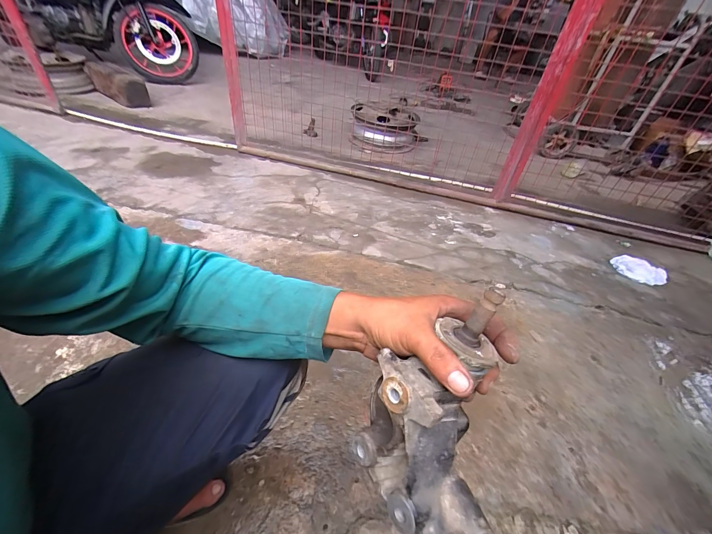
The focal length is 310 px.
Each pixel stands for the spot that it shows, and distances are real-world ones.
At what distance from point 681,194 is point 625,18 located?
109.1 cm

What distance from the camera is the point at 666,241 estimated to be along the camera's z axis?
51.98 inches

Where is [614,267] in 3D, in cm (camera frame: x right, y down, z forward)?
(98.2, 0.1, 116.1)

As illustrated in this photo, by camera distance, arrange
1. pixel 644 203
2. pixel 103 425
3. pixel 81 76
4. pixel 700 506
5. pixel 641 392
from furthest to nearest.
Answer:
pixel 81 76 > pixel 644 203 > pixel 641 392 > pixel 700 506 > pixel 103 425

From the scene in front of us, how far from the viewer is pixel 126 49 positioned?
1.959 metres

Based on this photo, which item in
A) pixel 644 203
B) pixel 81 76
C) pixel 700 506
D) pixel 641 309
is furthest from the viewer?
pixel 81 76

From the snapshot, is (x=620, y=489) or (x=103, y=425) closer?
(x=103, y=425)

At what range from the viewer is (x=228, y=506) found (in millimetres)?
508

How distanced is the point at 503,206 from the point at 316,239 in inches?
35.90

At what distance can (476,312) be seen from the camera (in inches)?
9.99

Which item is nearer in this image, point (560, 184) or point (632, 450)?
point (632, 450)

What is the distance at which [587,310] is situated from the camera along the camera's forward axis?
965 millimetres

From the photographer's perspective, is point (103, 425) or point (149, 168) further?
point (149, 168)

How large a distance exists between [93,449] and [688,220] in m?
1.998

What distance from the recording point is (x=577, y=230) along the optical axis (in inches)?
54.25

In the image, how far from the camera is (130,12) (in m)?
1.869

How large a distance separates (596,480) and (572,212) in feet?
4.004

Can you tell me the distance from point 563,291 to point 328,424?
34.79 inches

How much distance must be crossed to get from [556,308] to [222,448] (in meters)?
0.996

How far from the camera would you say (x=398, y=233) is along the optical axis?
117.6cm

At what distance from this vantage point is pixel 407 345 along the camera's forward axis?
25.6cm

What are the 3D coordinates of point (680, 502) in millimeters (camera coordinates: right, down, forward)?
(619, 448, 582)

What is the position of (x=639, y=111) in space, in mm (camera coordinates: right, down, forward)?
(1638, -899, 1762)
